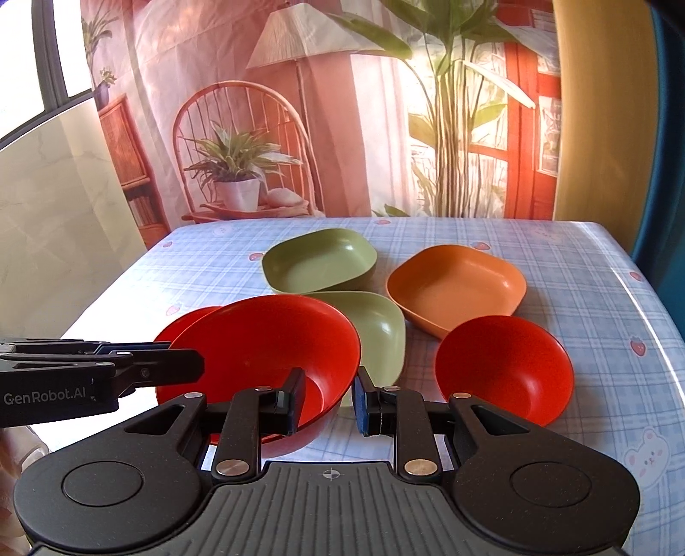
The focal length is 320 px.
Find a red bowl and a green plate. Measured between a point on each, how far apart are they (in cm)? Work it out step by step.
Red bowl: pixel (507, 362), depth ≈ 25.6 cm
Green plate: pixel (334, 257), depth ≈ 46.7 cm
Difference across the image ≈ 19.4 cm
Depth difference = 46.7 − 25.6 = 21.1 cm
Distance = √(difference across the image² + depth difference²) = √(19.4² + 21.1²) = 28.7 cm
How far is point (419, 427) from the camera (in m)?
0.07
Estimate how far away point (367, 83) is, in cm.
49.7
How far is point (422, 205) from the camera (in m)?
0.63
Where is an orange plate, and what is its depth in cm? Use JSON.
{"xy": [445, 286], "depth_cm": 37.8}
